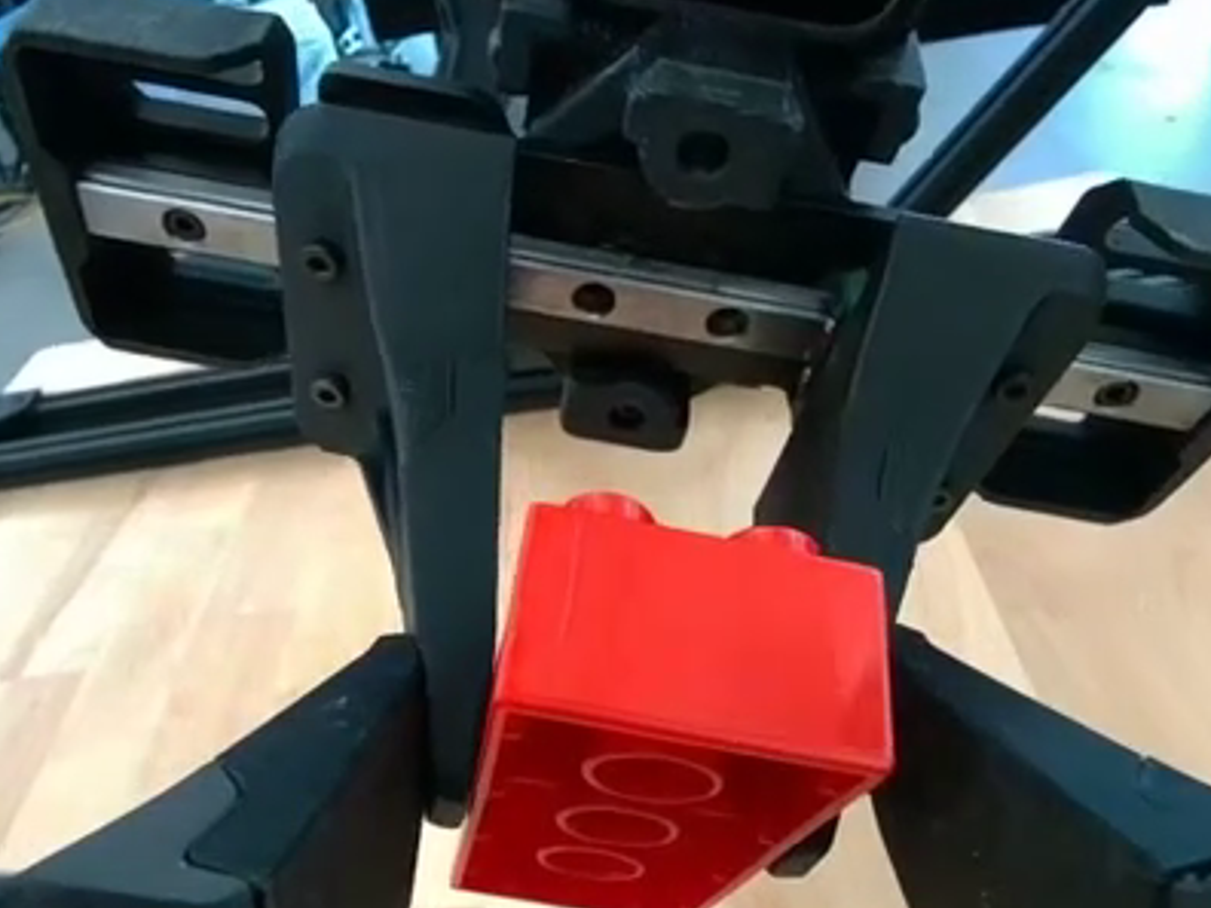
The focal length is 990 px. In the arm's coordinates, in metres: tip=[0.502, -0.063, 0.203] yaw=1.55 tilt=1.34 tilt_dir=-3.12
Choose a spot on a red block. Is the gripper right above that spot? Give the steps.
Red block: at (671, 707)
Where the gripper would land: (641, 695)
Offset right in the picture ≈ 0.003 m
Offset up in the picture ≈ -0.017 m
Picture right, in the arm's axes = (cos(yaw), sin(yaw)) = (cos(1.55), sin(1.55)) = (0.021, 1.000)
Picture up, in the arm's axes = (-sin(yaw), cos(yaw)) = (-1.000, 0.021)
Move = offset right · picture right + offset up · picture up = 0.003 · (0.021, 1.000) + (-0.017) · (-1.000, 0.021) = (0.017, 0.003) m
New position = tip + move = (0.502, -0.063) + (0.017, 0.003) = (0.519, -0.060) m
Length of the move = √(0.017² + 0.003²) = 0.017 m
Lined up (within 0.02 m)? 0.017 < 0.02, so yes
